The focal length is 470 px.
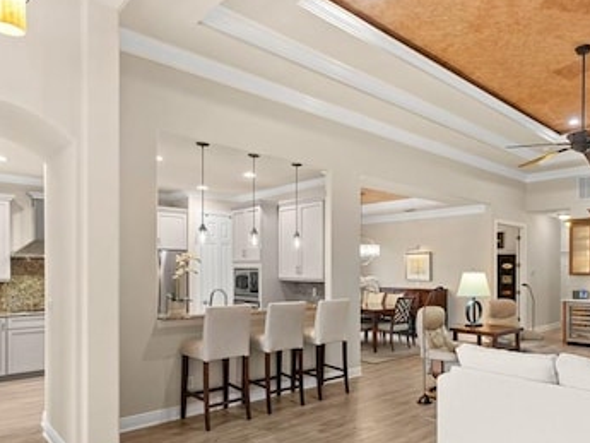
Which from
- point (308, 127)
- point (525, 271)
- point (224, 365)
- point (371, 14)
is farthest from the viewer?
point (525, 271)

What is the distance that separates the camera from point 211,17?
4.21 meters

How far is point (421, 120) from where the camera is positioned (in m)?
5.94

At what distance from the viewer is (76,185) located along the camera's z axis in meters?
3.73

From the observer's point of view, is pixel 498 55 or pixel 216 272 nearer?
pixel 498 55

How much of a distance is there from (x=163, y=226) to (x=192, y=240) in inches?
21.9

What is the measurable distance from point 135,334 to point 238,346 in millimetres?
871

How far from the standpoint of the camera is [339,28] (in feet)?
13.6

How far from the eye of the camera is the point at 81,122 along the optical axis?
3766 mm

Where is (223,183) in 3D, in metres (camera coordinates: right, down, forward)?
(-1.06, -0.56, 8.10)

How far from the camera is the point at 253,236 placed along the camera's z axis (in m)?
6.96

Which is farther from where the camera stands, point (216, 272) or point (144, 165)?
point (216, 272)

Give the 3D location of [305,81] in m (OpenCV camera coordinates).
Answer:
(0.16, -1.42, 5.11)

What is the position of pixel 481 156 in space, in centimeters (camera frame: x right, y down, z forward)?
(309, -108, 749)

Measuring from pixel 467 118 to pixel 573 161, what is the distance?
2.98 meters

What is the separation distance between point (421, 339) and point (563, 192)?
5178mm

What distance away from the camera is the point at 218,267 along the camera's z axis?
363 inches

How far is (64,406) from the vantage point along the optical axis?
394 centimetres

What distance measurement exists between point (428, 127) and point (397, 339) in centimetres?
467

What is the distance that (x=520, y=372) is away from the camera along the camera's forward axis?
110 inches

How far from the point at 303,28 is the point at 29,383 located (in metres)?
5.42

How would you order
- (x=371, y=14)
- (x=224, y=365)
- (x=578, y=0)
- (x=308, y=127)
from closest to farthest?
(x=578, y=0)
(x=371, y=14)
(x=224, y=365)
(x=308, y=127)

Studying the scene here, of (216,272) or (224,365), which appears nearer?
(224,365)
